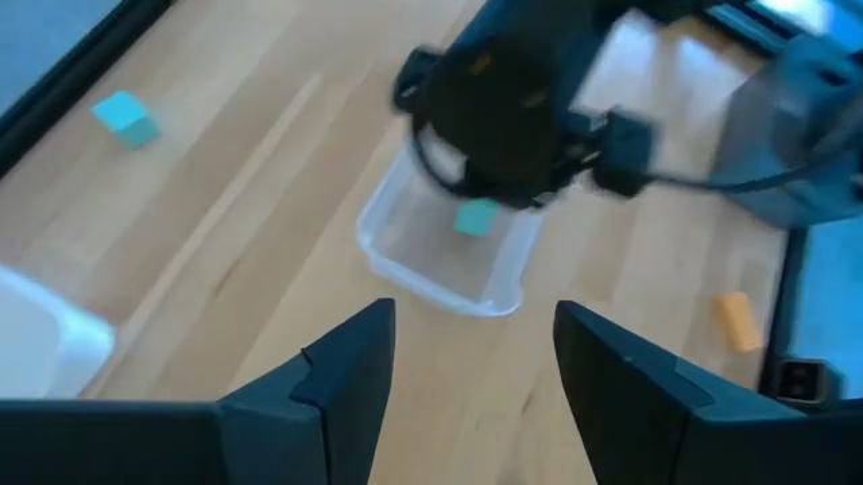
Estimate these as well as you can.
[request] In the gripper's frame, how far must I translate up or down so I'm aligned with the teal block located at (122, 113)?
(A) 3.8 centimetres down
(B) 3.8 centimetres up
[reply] B
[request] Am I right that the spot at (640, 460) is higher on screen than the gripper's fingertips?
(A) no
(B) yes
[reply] A
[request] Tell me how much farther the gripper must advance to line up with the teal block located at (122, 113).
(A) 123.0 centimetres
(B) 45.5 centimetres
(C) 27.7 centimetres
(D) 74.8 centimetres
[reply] C
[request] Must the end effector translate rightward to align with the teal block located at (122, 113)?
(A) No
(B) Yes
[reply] A
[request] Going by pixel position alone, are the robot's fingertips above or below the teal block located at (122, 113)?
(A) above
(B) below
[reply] B
